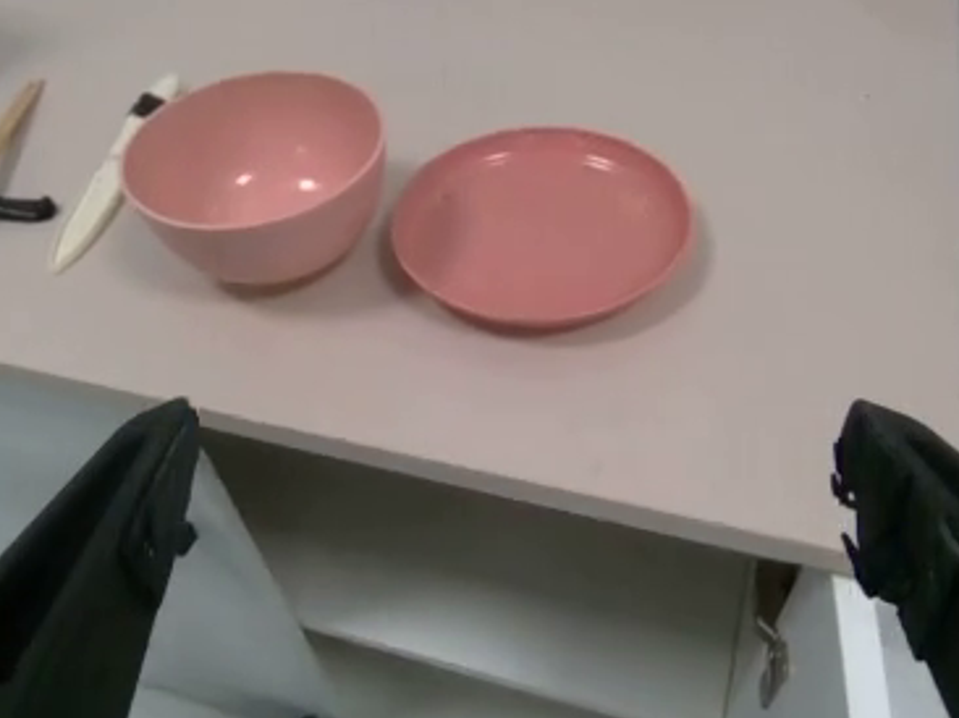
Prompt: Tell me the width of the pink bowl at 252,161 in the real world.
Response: It's about 14.0 centimeters across.

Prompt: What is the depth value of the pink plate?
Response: About 50.0 centimeters.

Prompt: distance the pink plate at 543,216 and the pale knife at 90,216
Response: Just about 28.2 centimeters.

